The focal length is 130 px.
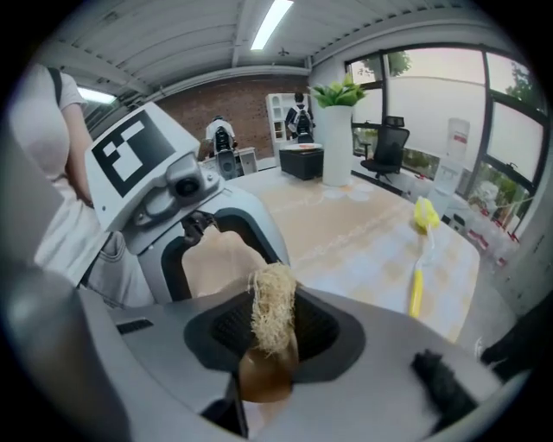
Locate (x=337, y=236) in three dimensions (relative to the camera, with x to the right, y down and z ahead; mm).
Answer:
(106, 26, 223)

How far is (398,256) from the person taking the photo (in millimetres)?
163

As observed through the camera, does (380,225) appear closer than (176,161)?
No

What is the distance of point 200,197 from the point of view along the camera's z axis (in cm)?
10.6

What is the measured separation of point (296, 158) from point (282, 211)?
0.253m

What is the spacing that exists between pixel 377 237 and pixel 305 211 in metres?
0.161

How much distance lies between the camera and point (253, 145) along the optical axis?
305.8 cm

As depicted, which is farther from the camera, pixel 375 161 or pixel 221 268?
pixel 375 161

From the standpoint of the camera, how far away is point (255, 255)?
223mm

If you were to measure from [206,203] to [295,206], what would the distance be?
241 millimetres

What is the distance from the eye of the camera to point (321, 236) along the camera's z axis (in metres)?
0.231

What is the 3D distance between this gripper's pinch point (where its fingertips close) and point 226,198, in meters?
0.088

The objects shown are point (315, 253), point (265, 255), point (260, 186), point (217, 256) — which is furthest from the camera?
point (260, 186)

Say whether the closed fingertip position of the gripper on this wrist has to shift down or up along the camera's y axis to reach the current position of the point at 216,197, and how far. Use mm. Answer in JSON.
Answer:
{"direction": "up", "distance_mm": 77}

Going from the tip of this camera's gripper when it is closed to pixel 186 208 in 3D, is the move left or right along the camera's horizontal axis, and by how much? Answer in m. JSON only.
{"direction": "left", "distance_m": 0.076}

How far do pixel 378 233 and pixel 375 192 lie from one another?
0.623ft

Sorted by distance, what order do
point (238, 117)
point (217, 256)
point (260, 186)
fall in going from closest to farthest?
point (217, 256)
point (260, 186)
point (238, 117)

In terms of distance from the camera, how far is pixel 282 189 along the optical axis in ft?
1.387

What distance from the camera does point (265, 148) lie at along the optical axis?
3.195 metres

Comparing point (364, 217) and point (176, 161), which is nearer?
point (176, 161)

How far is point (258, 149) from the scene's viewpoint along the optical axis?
10.391 feet

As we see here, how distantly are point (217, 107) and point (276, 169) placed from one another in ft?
10.556

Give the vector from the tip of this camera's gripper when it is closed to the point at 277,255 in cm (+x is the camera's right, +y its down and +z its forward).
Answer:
(0.6, -2.1, 1.7)

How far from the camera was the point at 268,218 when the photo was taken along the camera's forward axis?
0.423 ft

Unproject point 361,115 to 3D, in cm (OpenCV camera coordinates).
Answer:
(176.7, -230.2, 202.9)

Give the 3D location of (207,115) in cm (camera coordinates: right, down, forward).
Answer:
(-164.8, -248.6, 227.5)

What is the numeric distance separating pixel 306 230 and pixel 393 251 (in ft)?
0.530
